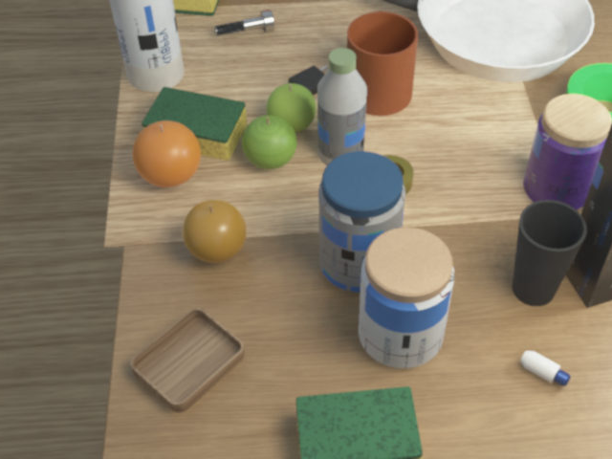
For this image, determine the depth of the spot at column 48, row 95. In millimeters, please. 2202 mm
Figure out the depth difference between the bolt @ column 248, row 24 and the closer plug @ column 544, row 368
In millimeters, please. 354 mm
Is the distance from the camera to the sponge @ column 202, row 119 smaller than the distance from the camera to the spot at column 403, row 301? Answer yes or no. no
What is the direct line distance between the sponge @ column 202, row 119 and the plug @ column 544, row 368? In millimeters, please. 503 mm
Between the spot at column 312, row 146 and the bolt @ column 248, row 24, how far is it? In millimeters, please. 238 mm
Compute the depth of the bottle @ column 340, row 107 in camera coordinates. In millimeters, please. 1001 mm
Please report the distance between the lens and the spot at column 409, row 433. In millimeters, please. 814 mm
